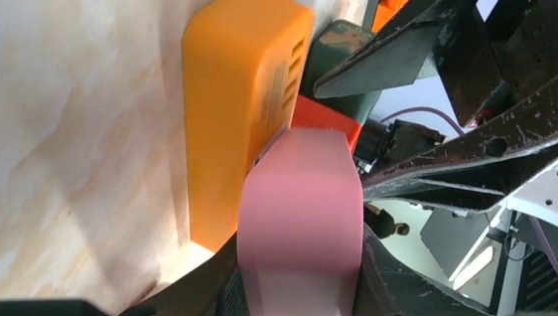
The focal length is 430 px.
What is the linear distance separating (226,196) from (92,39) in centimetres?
10.7

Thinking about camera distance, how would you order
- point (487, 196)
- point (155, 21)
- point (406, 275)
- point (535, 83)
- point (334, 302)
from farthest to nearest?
point (487, 196) → point (535, 83) → point (155, 21) → point (334, 302) → point (406, 275)

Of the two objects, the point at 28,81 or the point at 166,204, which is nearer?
the point at 28,81

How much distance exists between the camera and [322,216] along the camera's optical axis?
0.10 metres

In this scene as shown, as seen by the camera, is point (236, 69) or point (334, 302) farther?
point (236, 69)

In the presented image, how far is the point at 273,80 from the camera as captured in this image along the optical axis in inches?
6.69

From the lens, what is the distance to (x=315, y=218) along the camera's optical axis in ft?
0.34

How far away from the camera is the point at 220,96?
165 mm

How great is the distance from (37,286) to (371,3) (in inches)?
15.66

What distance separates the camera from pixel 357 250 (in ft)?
0.34

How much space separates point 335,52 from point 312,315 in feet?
0.74

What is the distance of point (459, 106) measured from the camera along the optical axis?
9.54 inches

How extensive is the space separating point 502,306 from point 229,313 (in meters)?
5.00

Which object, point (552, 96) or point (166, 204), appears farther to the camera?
point (166, 204)

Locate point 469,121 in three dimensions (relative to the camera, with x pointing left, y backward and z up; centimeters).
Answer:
(-10.6, -23.4, 2.0)

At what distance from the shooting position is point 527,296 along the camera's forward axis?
4088 mm

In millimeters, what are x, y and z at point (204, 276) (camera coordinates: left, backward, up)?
(17, -96, -27)

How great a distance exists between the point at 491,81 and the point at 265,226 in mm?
161

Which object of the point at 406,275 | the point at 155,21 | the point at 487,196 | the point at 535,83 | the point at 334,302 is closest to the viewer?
the point at 406,275

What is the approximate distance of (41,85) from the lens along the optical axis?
0.11 m

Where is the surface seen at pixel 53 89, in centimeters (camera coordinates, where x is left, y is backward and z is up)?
(5.7, -11.2, 1.7)

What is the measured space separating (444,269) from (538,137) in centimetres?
118.6

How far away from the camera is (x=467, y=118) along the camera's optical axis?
235mm
